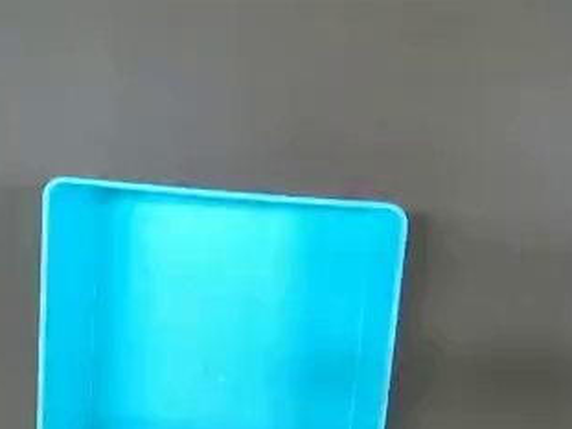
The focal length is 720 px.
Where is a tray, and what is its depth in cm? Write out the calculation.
Pixel: (65, 405)
Opposite edges: (38, 396), (384, 425)
Size in pixels = sqrt((384 - 38)^2 + (425 - 396)^2) = 347 px
Real size ≈ 24.4 cm
Depth = focal length * real size / size in pixels = 720 * 24.4 / 347 = 50.6 cm
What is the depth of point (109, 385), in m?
0.598
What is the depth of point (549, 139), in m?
0.568
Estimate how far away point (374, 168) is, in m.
0.571
